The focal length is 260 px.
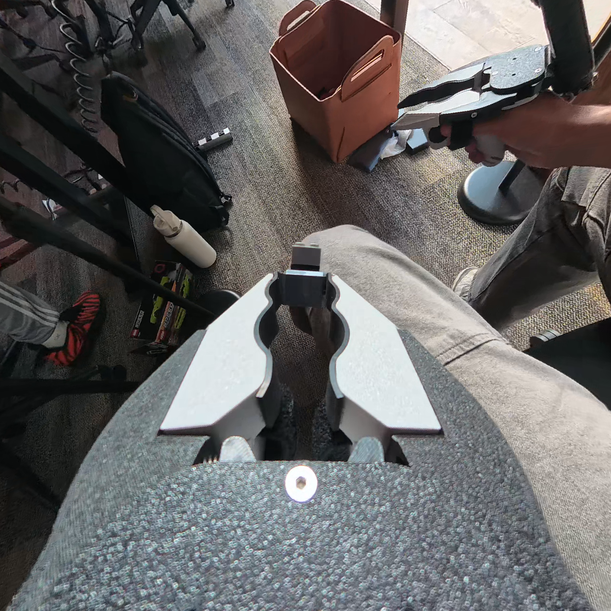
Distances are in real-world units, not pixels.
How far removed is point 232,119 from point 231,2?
0.98 meters

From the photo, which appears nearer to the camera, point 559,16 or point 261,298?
point 261,298

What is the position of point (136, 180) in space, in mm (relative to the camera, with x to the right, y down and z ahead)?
(-529, -391, 802)

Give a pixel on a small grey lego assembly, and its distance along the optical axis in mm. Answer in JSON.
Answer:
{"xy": [304, 264], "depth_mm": 140}

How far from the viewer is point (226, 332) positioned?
3.70 inches

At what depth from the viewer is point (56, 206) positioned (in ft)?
4.06

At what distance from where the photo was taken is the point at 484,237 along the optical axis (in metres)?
0.82

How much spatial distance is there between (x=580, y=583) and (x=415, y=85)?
1.47 meters

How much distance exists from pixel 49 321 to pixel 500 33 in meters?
2.04

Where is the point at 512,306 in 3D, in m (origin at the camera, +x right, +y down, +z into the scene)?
(0.430, 0.002, 0.531)

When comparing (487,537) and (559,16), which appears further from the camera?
(559,16)

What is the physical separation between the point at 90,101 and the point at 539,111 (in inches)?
86.49

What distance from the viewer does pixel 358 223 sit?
93.0 centimetres

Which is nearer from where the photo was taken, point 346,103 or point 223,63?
point 346,103

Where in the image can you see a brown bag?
(337,79)

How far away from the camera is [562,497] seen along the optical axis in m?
0.13

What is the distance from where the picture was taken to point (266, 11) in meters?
1.48

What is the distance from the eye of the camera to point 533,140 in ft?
0.98

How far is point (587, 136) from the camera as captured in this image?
27.0 centimetres
